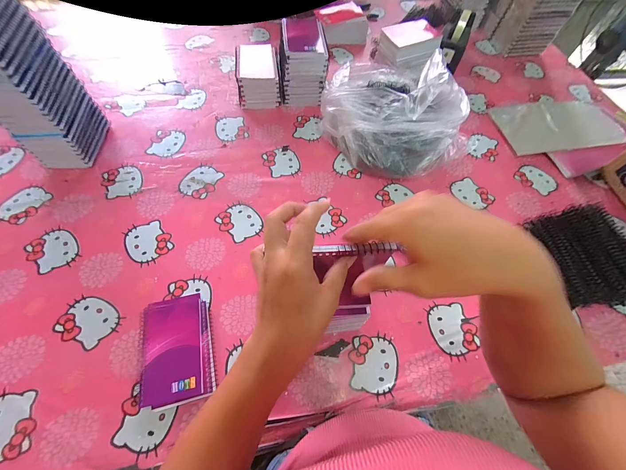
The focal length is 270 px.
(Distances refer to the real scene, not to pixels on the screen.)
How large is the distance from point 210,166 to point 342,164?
28.0cm

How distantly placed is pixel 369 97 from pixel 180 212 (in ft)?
1.399

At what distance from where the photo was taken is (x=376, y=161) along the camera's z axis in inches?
21.26

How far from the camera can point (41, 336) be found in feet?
1.338

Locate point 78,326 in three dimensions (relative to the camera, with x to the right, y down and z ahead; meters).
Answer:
(-0.361, 0.141, 0.421)

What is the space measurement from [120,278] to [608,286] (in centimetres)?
77.6

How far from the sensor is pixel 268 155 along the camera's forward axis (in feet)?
1.963

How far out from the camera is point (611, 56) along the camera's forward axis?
1425mm

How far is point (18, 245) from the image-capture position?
1.546ft

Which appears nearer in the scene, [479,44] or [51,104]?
[51,104]

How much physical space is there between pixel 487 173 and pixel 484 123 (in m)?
0.167

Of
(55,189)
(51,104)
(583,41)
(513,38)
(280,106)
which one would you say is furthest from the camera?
(583,41)

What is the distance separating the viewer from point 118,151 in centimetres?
58.3

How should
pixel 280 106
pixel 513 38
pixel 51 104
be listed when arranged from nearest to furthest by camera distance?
pixel 51 104, pixel 280 106, pixel 513 38

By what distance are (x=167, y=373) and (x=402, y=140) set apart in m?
0.543

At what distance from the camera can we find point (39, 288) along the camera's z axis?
440mm

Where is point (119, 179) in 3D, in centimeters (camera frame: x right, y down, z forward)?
(-38.9, -11.2, 55.0)

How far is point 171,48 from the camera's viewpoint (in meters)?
0.785

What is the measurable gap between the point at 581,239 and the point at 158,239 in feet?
2.369

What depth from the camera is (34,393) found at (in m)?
0.377

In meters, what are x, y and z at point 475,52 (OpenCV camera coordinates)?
(0.512, -0.576, 0.864)

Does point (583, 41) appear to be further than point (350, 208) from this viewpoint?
Yes
